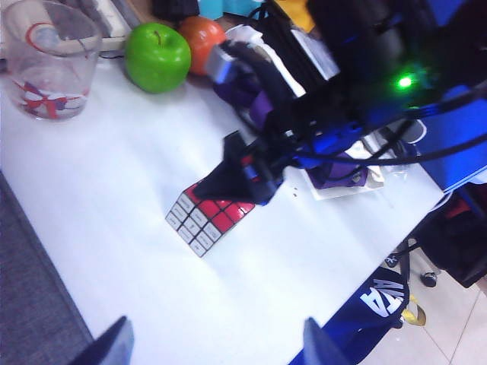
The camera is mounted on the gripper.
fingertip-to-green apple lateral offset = Left 102 mm
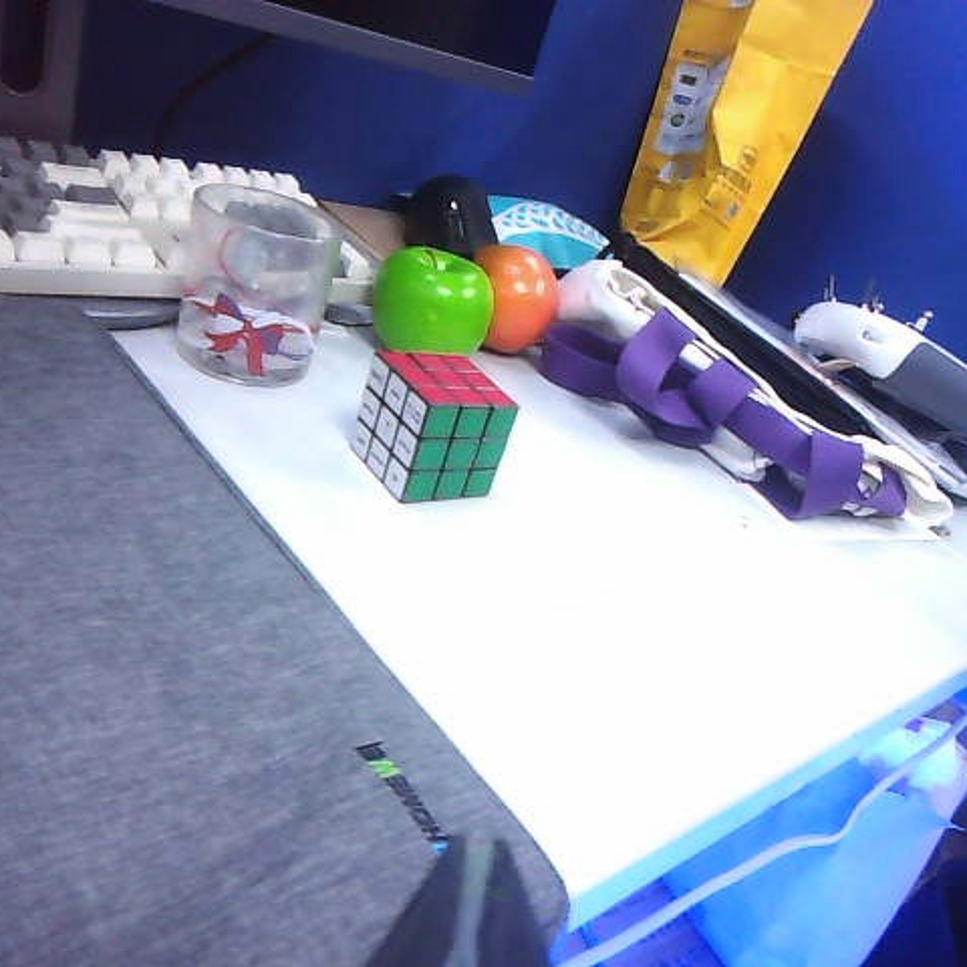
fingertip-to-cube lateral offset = Left 58 mm
